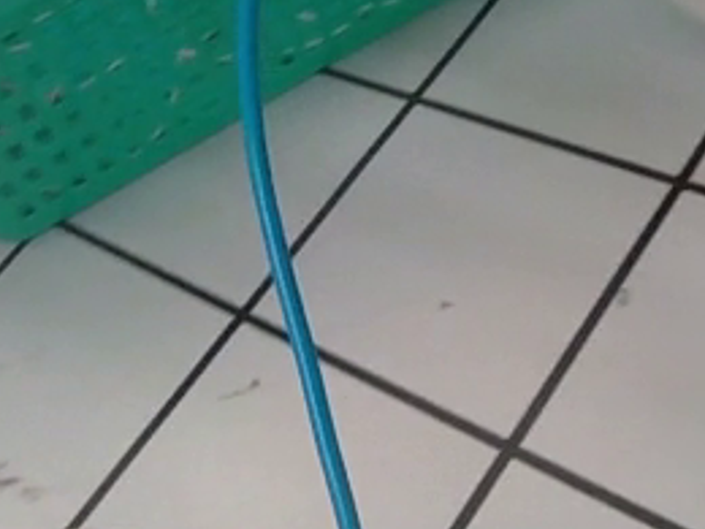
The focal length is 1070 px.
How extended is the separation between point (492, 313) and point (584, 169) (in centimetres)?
5.9

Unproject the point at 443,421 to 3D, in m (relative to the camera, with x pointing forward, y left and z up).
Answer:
(0.298, -0.025, -0.044)

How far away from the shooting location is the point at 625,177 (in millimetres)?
330

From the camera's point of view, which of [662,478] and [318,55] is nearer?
[662,478]

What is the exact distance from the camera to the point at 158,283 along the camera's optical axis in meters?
0.358

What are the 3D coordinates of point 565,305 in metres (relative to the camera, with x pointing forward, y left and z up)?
(0.310, -0.061, -0.012)

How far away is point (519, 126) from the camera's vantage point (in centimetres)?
35.6

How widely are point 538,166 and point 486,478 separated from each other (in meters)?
0.108

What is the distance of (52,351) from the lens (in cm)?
35.4

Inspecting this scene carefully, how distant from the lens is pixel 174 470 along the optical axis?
31.3 cm

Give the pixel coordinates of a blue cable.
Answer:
(256, 134)

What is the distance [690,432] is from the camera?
0.907 feet

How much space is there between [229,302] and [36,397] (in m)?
0.069

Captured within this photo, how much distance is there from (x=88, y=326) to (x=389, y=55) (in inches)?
5.71

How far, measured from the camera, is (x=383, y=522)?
11.23 inches

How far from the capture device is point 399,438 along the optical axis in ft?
0.980

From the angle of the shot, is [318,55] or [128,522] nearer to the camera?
[128,522]

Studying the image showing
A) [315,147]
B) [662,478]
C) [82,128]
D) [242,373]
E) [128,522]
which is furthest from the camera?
[315,147]
